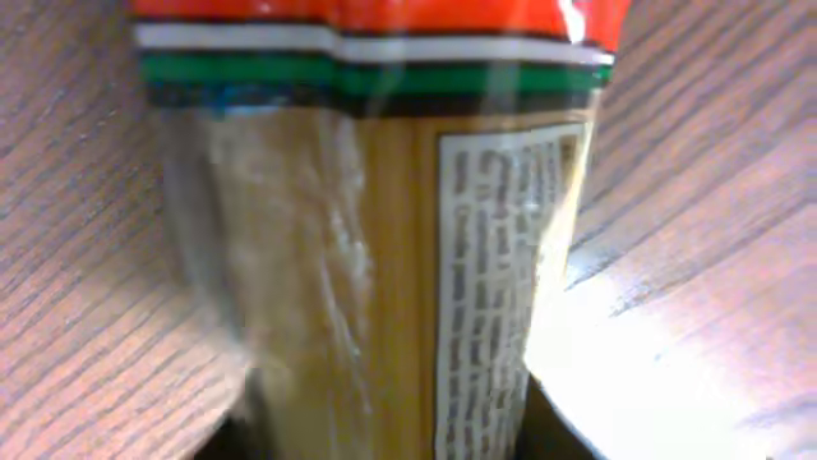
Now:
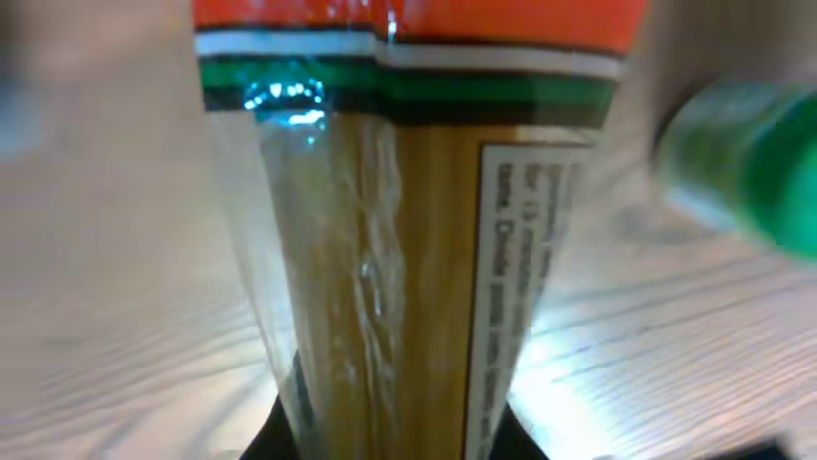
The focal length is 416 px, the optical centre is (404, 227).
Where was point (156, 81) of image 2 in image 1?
out of view
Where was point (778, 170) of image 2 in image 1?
out of view
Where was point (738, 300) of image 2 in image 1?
out of view
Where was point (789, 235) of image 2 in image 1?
out of view
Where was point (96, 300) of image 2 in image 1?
out of view
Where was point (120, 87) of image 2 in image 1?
out of view
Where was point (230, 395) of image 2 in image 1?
out of view
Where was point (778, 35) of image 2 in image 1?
out of view
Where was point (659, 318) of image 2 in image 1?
out of view
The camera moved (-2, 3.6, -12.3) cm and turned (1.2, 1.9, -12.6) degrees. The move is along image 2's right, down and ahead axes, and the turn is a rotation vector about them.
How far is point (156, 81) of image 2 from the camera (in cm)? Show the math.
Match in image 1: out of view, so can't triangulate
Depth by eye: about 20.1 cm
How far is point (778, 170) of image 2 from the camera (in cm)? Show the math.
Match in image 1: out of view, so can't triangulate
Depth by eye: about 14.3 cm
